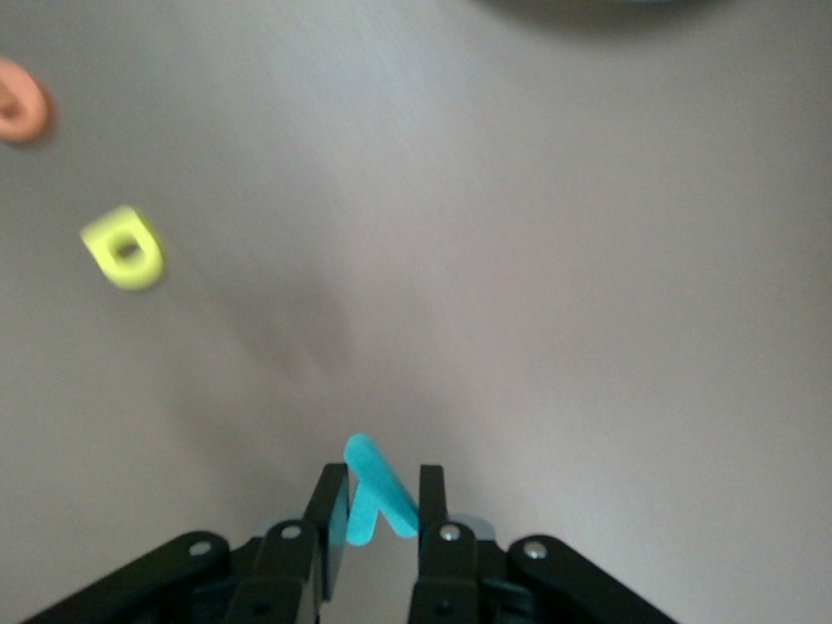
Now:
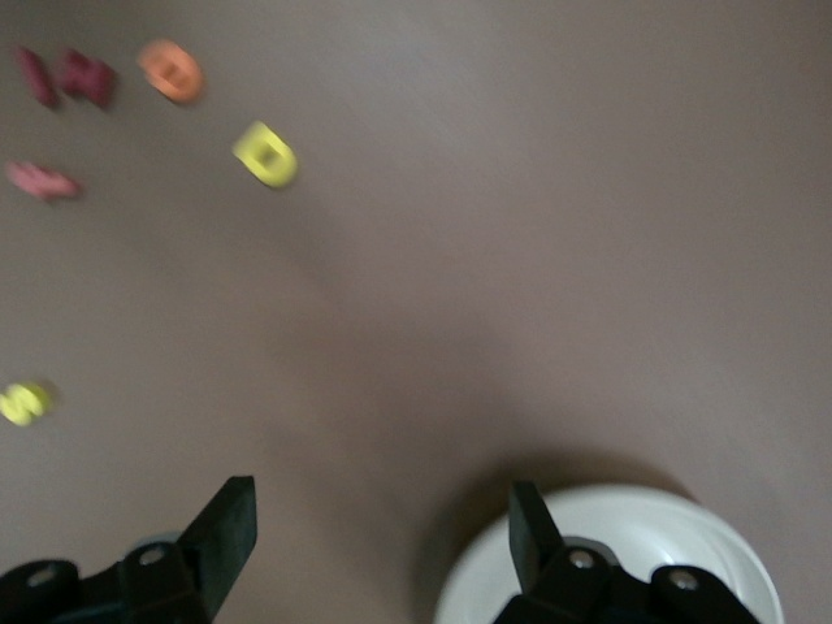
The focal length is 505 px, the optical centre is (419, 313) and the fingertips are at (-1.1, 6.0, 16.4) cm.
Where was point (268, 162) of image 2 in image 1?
[126, 258]
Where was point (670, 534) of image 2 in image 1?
out of view
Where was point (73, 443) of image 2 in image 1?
out of view
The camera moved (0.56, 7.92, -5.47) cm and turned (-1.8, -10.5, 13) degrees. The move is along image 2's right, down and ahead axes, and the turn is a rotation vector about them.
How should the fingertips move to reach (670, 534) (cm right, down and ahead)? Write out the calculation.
Same point in image 1: out of view, so can't triangulate
Depth ≈ 29.2 cm
Right of the camera ≈ 14.7 cm
Down from the camera ≈ 12.9 cm
Offset = (right, down, depth) - fingertips = (14.7, 12.9, 29.2) - (-1.1, 6.0, 16.4) = (15.8, 6.9, 12.8) cm
Between the fingers? no
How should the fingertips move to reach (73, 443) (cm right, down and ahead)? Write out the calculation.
Same point in image 1: out of view, so can't triangulate
Depth ≈ 31.1 cm
Right of the camera ≈ -21.6 cm
Down from the camera ≈ 8.1 cm
Offset = (right, down, depth) - fingertips = (-21.6, 8.1, 31.1) - (-1.1, 6.0, 16.4) = (-20.5, 2.1, 14.7) cm
Between the fingers? no
